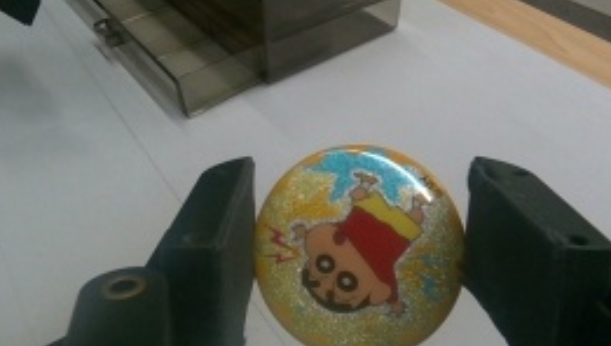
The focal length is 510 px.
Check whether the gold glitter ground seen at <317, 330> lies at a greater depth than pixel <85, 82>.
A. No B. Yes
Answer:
A
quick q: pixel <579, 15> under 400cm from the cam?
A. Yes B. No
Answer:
A
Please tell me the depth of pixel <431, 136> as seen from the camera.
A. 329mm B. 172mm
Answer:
A
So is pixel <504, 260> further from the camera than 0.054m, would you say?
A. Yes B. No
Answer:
A
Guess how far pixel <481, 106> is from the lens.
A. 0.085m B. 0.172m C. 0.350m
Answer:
C
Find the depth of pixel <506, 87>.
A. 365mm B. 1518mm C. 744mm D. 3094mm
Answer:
A
